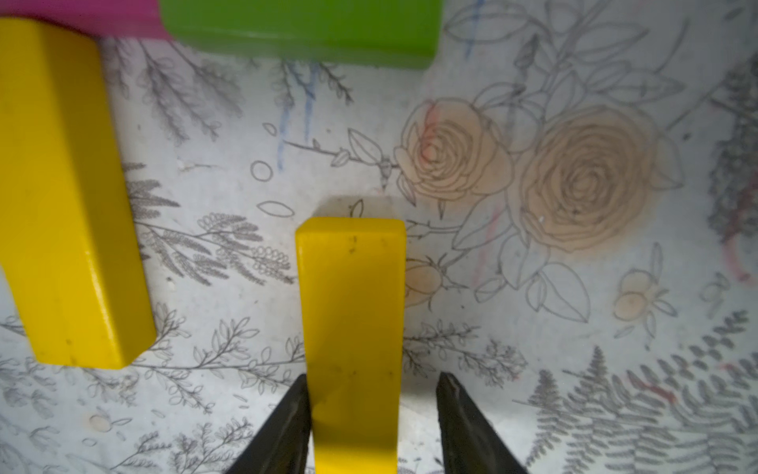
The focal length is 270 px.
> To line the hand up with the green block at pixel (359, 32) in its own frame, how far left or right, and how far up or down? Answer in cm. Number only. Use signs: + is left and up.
(0.4, 9.9)
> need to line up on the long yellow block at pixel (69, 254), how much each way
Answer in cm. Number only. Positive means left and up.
(8.7, 5.0)
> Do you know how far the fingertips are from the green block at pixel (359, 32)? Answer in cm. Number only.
9.9
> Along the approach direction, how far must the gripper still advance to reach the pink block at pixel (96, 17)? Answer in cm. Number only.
1.0
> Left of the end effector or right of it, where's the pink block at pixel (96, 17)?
left
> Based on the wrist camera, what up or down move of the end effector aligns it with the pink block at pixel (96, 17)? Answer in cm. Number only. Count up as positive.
10.2
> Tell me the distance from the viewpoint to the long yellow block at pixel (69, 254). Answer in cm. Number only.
7.5
